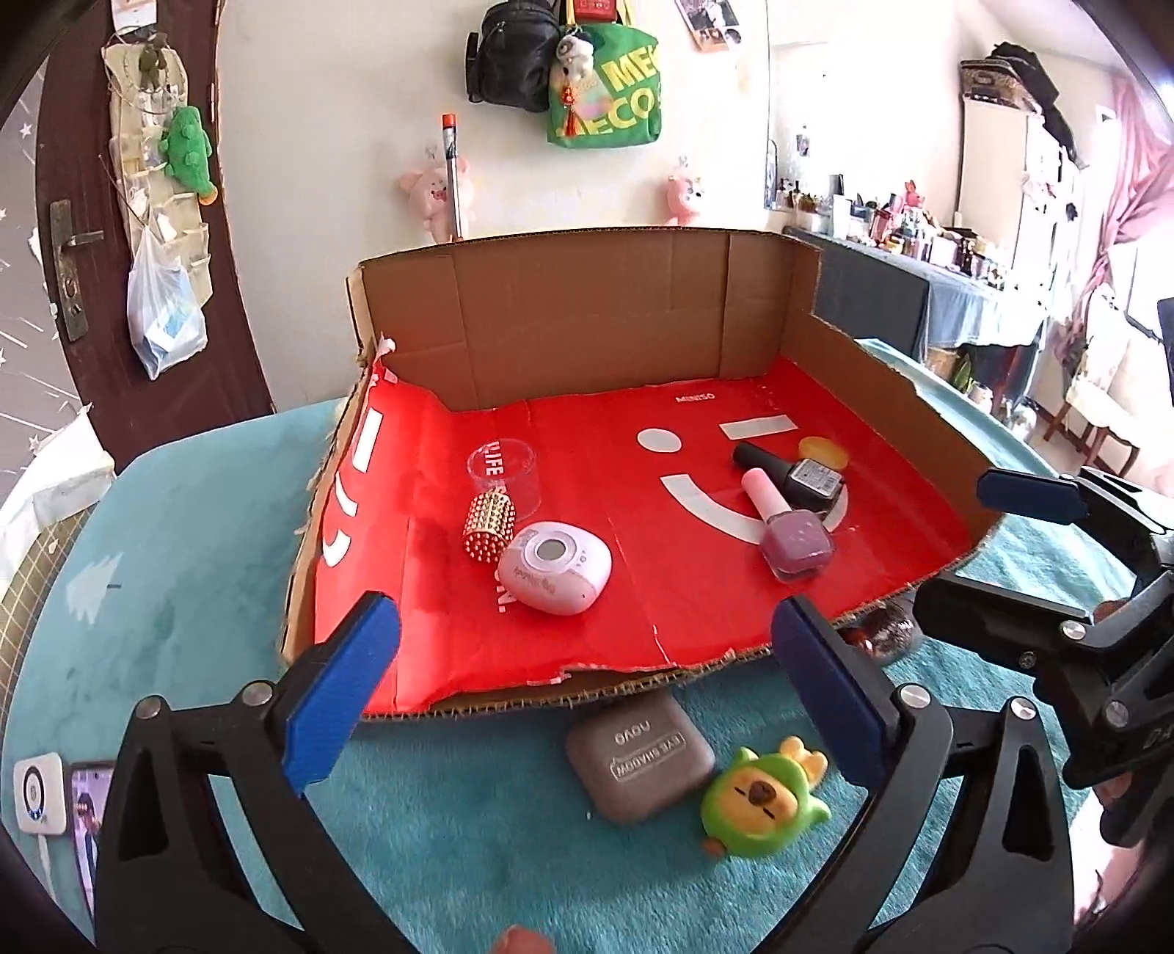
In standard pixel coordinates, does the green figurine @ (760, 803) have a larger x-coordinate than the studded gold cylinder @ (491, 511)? yes
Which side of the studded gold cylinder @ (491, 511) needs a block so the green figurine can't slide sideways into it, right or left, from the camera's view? right
